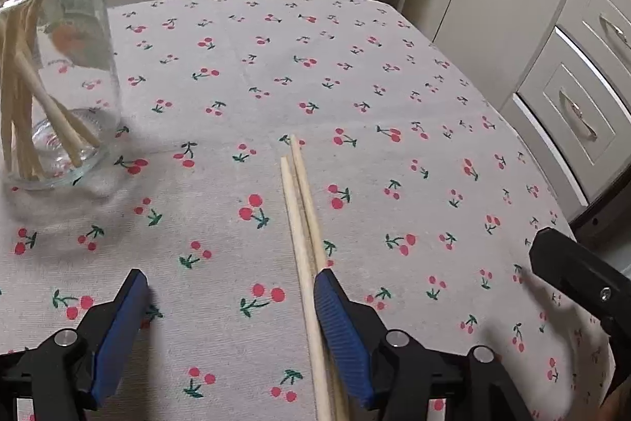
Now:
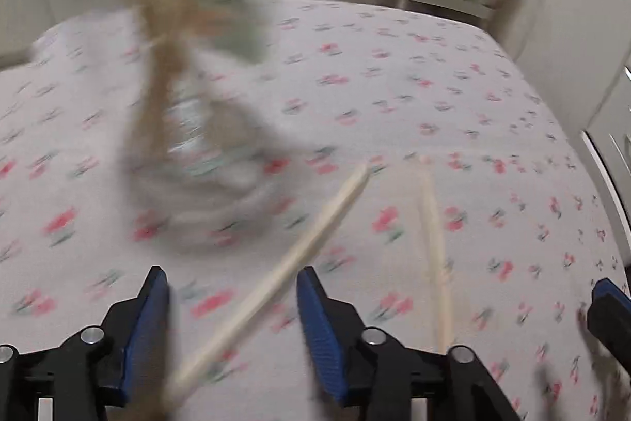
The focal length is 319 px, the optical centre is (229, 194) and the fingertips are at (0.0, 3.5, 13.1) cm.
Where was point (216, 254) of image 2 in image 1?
[81, 259]
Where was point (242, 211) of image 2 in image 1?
[106, 215]
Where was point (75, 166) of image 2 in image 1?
out of view
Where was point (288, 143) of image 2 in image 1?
[150, 142]
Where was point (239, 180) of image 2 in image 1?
[101, 185]
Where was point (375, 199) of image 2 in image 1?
[241, 186]
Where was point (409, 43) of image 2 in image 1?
[298, 25]
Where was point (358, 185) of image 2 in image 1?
[221, 175]
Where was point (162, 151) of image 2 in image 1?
[31, 168]
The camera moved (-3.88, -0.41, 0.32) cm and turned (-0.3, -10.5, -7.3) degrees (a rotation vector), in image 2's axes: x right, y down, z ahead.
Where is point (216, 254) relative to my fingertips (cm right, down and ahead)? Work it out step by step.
Same point in image 1: (81, 259)
Lens distortion: too large to triangulate
Estimated depth ~ 13.5 cm
Right of the camera = (x - centre x) * depth / focal length = (216 - 229) * 13.5 / 319 = -0.6 cm
Down from the camera = (y - centre y) * depth / focal length = (254 - 194) * 13.5 / 319 = 2.5 cm
Offset = (right, down, depth) - fingertips = (-0.6, 2.5, 13.5) - (0.0, 3.5, 13.1) = (-0.6, -1.0, 0.4) cm
Would closing now pinch that exact spot? maybe
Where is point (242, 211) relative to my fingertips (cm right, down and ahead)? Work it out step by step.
Same point in image 1: (106, 215)
Lens distortion: too large to triangulate
Estimated depth ~ 14.6 cm
Right of the camera = (x - centre x) * depth / focal length = (242 - 229) * 14.6 / 319 = 0.6 cm
Down from the camera = (y - centre y) * depth / focal length = (211 - 194) * 14.6 / 319 = 0.8 cm
Offset = (right, down, depth) - fingertips = (0.6, 0.8, 14.6) - (0.0, 3.5, 13.1) = (0.6, -2.7, 1.5) cm
Would closing now pinch that exact spot? no
